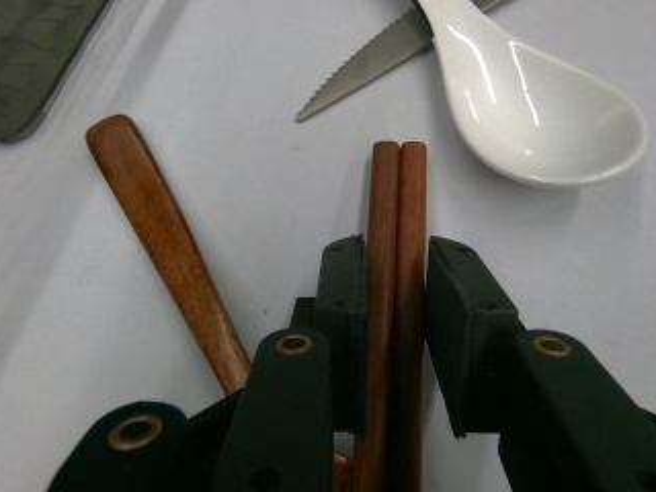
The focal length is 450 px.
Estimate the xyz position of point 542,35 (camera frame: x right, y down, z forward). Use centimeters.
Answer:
(7.1, -7.0, 14.3)

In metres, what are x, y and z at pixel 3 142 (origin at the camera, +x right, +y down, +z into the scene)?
(-0.109, -0.035, 0.155)

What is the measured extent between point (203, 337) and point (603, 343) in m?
0.101

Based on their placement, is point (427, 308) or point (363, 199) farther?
point (363, 199)

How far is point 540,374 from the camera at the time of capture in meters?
0.060

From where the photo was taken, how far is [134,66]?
0.161m

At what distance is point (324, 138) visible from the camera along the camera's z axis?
140mm

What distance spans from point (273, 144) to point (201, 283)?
50 millimetres

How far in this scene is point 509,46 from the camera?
12.9 centimetres

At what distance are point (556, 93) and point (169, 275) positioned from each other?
4.70 inches

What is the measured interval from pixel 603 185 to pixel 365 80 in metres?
0.079

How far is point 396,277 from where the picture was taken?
0.097 metres

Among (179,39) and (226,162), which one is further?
(179,39)

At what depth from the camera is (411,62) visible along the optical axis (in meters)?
0.146

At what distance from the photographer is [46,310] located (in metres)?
0.133

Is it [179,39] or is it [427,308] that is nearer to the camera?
[427,308]

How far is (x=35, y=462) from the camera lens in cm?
11.8

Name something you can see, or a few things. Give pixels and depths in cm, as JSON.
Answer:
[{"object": "wooden spoon handle", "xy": [162, 240], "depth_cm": 13.0}]
